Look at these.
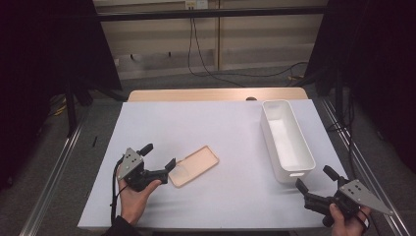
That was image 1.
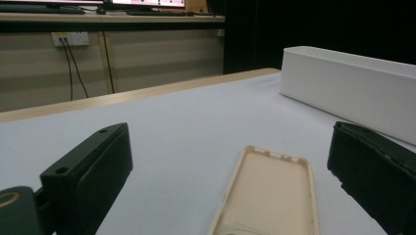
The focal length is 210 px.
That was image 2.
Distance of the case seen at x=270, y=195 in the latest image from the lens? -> about 21.7cm
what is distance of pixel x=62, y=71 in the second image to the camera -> about 121.9cm
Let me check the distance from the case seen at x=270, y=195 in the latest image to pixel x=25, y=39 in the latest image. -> about 138.8cm
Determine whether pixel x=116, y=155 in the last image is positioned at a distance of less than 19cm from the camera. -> yes
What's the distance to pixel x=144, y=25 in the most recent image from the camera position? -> about 103.8cm
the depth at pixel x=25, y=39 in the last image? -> about 107.0cm
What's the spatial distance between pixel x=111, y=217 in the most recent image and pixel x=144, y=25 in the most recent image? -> about 103.5cm
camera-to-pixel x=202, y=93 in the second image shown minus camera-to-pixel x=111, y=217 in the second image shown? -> about 25.6cm
